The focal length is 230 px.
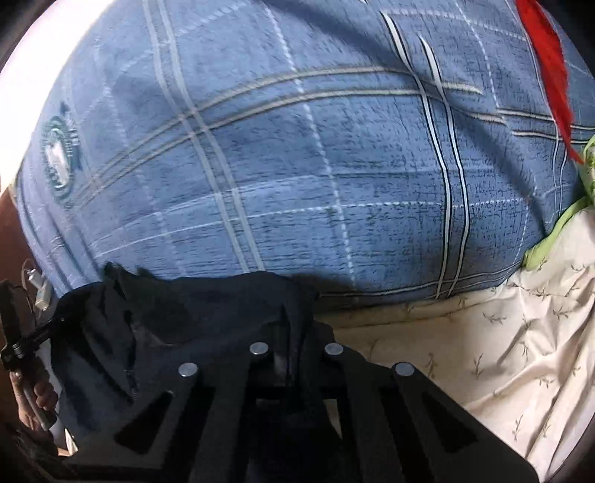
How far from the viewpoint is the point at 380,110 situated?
0.447 ft

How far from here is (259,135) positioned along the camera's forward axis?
0.537ft

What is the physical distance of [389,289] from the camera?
0.676ft

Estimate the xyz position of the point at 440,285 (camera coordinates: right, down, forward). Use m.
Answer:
(0.144, 0.040, 0.188)

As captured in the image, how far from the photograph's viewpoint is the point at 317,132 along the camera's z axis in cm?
15.5

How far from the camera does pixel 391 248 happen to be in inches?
7.51

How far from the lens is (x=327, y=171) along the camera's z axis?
0.558ft

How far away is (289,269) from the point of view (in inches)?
8.84

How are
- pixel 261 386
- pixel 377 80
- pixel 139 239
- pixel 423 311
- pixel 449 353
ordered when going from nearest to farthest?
pixel 261 386, pixel 377 80, pixel 449 353, pixel 423 311, pixel 139 239

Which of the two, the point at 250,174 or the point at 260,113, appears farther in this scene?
the point at 250,174

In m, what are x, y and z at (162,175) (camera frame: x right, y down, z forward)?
(-0.133, -0.070, 0.195)

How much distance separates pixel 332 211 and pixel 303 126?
7.4 centimetres

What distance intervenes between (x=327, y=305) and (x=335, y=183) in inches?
4.83

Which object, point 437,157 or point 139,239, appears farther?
point 139,239

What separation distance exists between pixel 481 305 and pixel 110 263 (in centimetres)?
49.7

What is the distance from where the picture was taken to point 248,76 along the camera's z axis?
0.448 feet

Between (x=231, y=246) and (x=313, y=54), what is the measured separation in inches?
7.47
